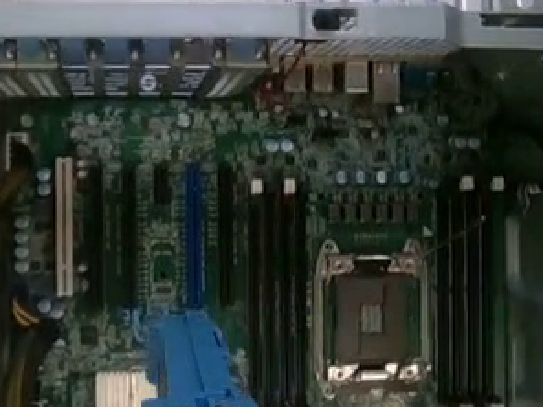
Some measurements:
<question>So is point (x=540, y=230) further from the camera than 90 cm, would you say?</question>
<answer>no</answer>
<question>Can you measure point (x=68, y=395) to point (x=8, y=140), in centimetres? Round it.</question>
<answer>approximately 17 cm</answer>
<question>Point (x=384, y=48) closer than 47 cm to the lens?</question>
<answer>yes</answer>
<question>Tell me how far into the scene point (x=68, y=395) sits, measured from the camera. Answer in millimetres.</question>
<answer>approximately 447 mm</answer>
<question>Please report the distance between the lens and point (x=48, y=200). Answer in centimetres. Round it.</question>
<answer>approximately 44 cm</answer>
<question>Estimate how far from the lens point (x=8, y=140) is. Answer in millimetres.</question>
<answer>approximately 418 mm</answer>
